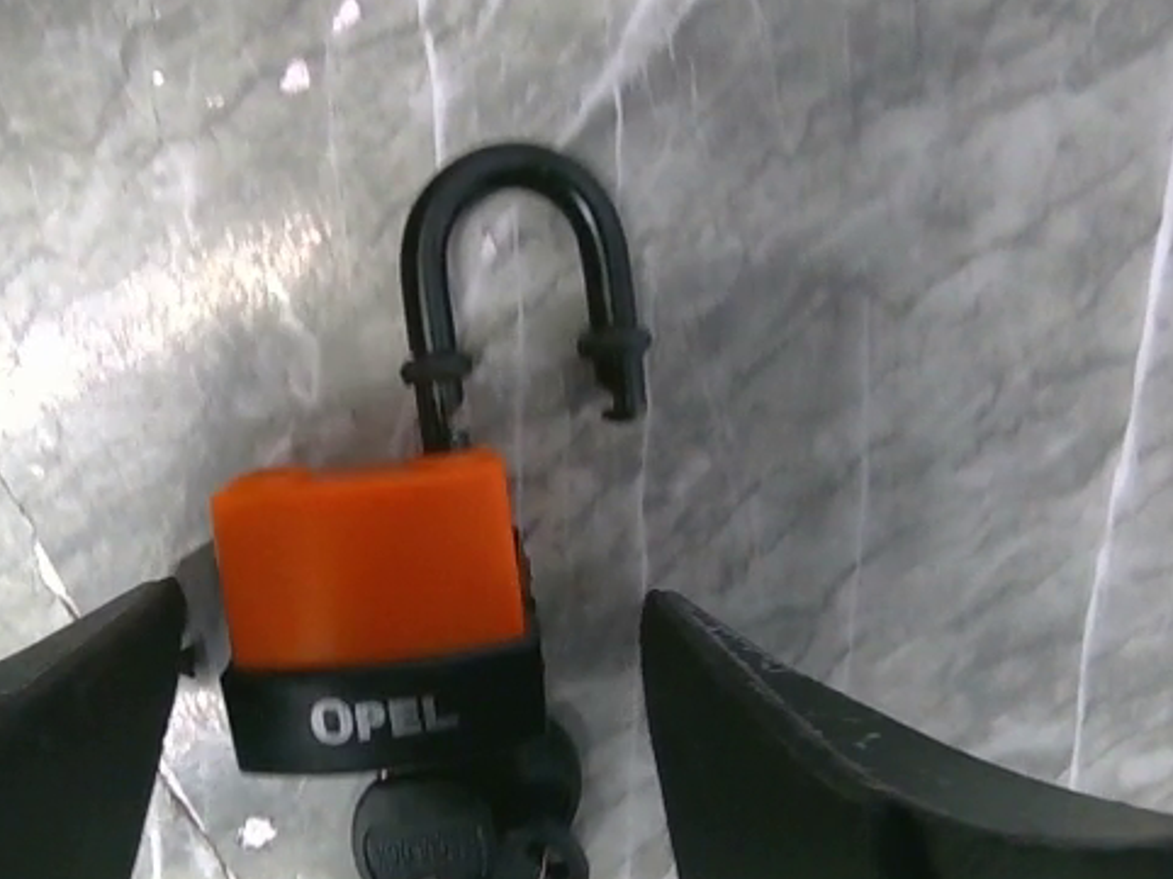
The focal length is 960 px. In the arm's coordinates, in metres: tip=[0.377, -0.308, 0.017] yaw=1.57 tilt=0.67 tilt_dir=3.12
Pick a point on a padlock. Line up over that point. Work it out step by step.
Padlock: at (375, 588)
Going straight down, the gripper lands at: (411, 606)
Error right in the picture ≈ -0.004 m
Error up in the picture ≈ 0.008 m
Picture right, in the arm's axes = (cos(yaw), sin(yaw)) = (cos(1.57), sin(1.57)) = (0.001, 1.000)
Picture up, in the arm's axes = (-sin(yaw), cos(yaw)) = (-1.000, 0.001)
Move = error right × picture right + error up × picture up = -0.004 × (0.001, 1.000) + 0.008 × (-1.000, 0.001) = (-0.008, -0.004) m
New position = tip + move = (0.377, -0.308) + (-0.008, -0.004) = (0.369, -0.312) m
Length of the move = √((-0.008)² + (-0.004)²) = 0.009 m
Lined up to begin with (within 0.02 m)? 0.009 < 0.02, so yes
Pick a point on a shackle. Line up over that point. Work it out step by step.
Shackle: at (514, 159)
Going straight down, the gripper lands at: (411, 606)
Error right in the picture ≈ 0.014 m
Error up in the picture ≈ 0.066 m
Picture right, in the arm's axes = (cos(yaw), sin(yaw)) = (cos(1.57), sin(1.57)) = (0.001, 1.000)
Picture up, in the arm's axes = (-sin(yaw), cos(yaw)) = (-1.000, 0.001)
Move = error right × picture right + error up × picture up = 0.014 × (0.001, 1.000) + 0.066 × (-1.000, 0.001) = (-0.066, 0.014) m
New position = tip + move = (0.377, -0.308) + (-0.066, 0.014) = (0.311, -0.294) m
Length of the move = √((-0.066)² + 0.014²) = 0.067 m
Lined up to begin with (within 0.02 m)? 0.067 ≥ 0.02, so no
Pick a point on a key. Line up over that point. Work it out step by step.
Key: at (453, 855)
Going straight down, the gripper lands at: (411, 606)
Error right in the picture ≈ 0.007 m
Error up in the picture ≈ -0.036 m
Picture right, in the arm's axes = (cos(yaw), sin(yaw)) = (cos(1.57), sin(1.57)) = (0.001, 1.000)
Picture up, in the arm's axes = (-sin(yaw), cos(yaw)) = (-1.000, 0.001)
Move = error right × picture right + error up × picture up = 0.007 × (0.001, 1.000) + (-0.036) × (-1.000, 0.001) = (0.036, 0.007) m
New position = tip + move = (0.377, -0.308) + (0.036, 0.007) = (0.413, -0.301) m
Length of the move = √(0.036² + 0.007²) = 0.037 m
Lined up to begin with (within 0.02 m)? 0.037 ≥ 0.02, so no
